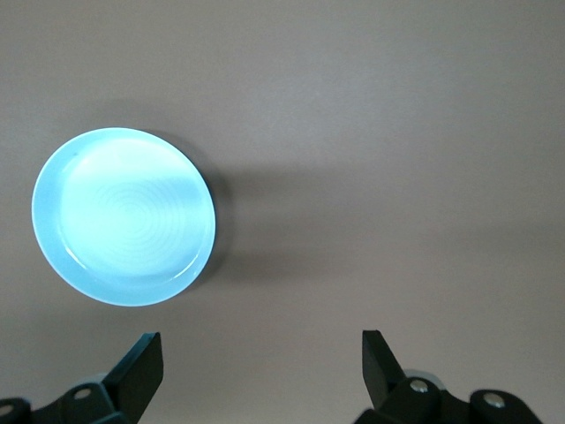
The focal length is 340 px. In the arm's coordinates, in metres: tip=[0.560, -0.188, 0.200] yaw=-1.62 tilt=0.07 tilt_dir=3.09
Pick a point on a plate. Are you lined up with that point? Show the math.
Plate: at (124, 217)
Where the gripper would land: (272, 234)
Gap right in the picture ~ -0.155 m
Gap up in the picture ~ 0.020 m
Picture right, in the arm's axes = (cos(yaw), sin(yaw)) = (cos(-1.62), sin(-1.62)) = (-0.049, -0.999)
Picture up, in the arm's axes = (-sin(yaw), cos(yaw)) = (0.999, -0.049)
Move = gap right * picture right + gap up * picture up = -0.155 * (-0.049, -0.999) + 0.020 * (0.999, -0.049) = (0.028, 0.154) m
New position = tip + move = (0.560, -0.188) + (0.028, 0.154) = (0.588, -0.034) m
Distance to move = sqrt(0.028**2 + 0.154**2) = 0.157 m
Lined up (within 0.02 m)? 0.157 >= 0.02, so no
